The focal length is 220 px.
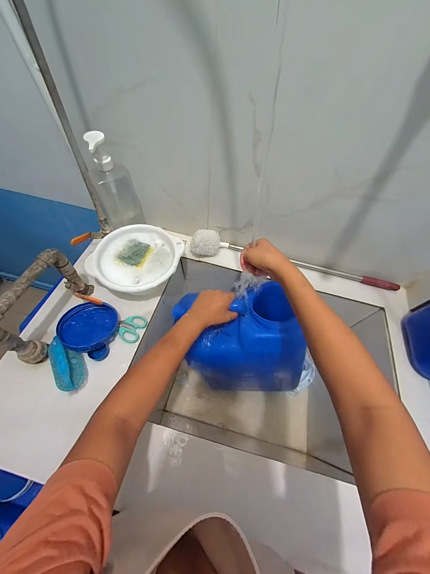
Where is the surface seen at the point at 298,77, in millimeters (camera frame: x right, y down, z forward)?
(140, -354, 370)

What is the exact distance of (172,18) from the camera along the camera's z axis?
35.2cm

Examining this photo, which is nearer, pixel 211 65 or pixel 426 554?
pixel 426 554

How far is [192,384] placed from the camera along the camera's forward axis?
0.836 m

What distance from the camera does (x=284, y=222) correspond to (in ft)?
2.082

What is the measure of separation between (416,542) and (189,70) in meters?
0.645

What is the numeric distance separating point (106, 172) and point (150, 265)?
229mm

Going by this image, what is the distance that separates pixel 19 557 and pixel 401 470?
12.18 inches

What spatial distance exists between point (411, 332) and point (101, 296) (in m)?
0.786

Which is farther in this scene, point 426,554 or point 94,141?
point 94,141

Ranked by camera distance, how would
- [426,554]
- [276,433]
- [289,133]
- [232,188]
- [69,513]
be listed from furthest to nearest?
[276,433], [232,188], [289,133], [69,513], [426,554]

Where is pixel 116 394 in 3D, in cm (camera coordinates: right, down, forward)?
(-14.2, 15.5, 31.6)

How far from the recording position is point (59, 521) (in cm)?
18.5

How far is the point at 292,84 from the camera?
37.7 centimetres

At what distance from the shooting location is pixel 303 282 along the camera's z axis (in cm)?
33.7

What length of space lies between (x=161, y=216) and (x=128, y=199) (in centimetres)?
10.0

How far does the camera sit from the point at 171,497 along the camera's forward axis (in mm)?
381

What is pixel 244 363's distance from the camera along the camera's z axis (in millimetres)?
576

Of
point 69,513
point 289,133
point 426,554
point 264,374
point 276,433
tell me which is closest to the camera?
point 426,554

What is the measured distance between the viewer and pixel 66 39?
0.391m

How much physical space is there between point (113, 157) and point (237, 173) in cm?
31.4

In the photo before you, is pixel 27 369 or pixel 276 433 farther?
pixel 276 433

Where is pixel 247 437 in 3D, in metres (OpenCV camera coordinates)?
(0.111, 0.518, 0.755)
